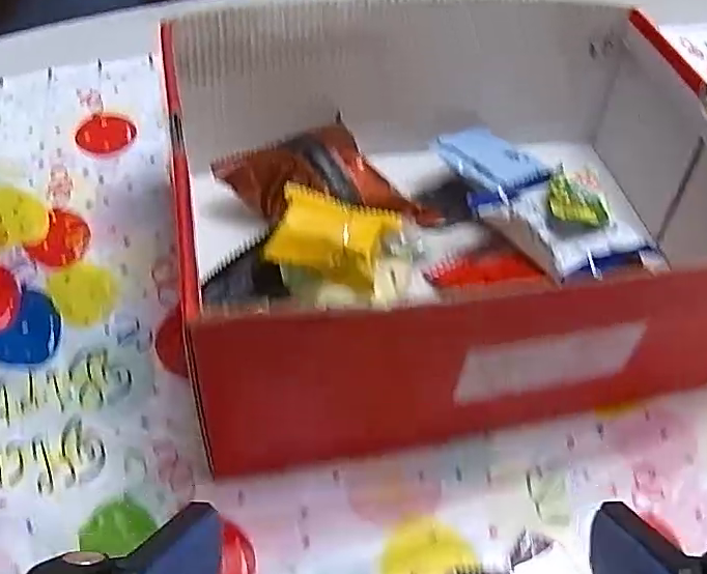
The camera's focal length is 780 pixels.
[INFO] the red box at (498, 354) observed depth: 293mm.
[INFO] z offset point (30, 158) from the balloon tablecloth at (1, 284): 76mm.
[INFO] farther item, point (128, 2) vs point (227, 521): Point (128, 2).
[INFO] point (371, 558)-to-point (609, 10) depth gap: 131mm.
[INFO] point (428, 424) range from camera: 325mm.
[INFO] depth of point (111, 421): 339mm.
